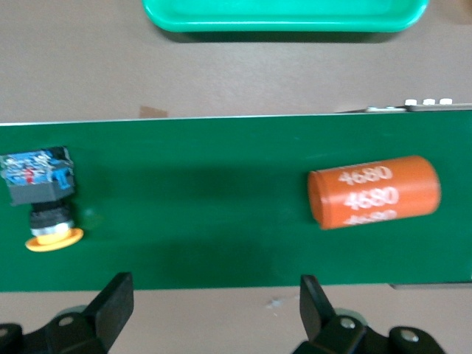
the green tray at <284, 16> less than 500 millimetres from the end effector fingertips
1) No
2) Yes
2
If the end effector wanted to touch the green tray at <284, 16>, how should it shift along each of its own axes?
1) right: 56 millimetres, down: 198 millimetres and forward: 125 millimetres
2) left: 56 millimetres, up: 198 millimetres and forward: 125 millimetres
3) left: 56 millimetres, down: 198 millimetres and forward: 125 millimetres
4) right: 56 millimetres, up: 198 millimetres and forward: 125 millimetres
4
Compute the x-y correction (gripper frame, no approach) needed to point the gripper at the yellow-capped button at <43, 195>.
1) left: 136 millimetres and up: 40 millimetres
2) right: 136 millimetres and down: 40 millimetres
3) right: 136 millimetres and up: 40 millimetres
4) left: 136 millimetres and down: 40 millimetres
1
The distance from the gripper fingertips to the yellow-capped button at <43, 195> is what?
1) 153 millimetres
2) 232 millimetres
1
